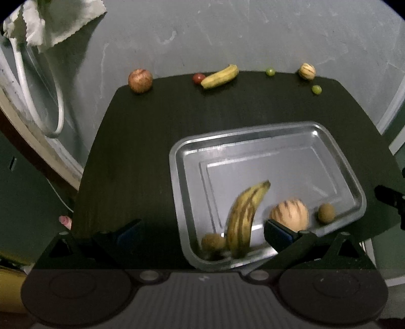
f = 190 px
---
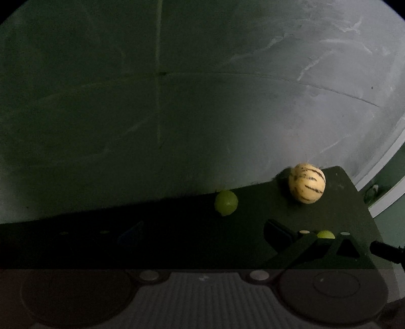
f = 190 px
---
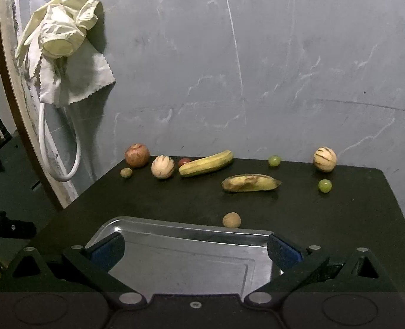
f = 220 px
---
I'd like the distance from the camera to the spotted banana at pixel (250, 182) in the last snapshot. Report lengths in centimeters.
39.4
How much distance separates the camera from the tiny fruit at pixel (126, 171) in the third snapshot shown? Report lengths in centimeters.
52.9
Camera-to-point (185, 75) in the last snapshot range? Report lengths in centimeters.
48.6
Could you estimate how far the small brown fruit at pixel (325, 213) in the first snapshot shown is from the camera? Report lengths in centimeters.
21.8
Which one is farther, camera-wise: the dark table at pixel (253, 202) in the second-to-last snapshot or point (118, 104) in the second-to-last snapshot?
dark table at pixel (253, 202) in the second-to-last snapshot
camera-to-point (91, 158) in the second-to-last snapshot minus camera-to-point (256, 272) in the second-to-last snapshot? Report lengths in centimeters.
6.8
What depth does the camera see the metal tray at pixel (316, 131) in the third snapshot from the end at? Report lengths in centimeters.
32.1
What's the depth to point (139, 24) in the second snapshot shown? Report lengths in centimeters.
7.0
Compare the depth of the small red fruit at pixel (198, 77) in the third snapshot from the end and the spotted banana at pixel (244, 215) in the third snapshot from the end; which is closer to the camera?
spotted banana
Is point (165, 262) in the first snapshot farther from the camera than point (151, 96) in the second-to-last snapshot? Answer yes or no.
yes
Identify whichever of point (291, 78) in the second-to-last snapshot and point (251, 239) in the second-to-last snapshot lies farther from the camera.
point (251, 239) in the second-to-last snapshot
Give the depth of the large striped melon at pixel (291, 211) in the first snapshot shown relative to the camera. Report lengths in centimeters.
19.5
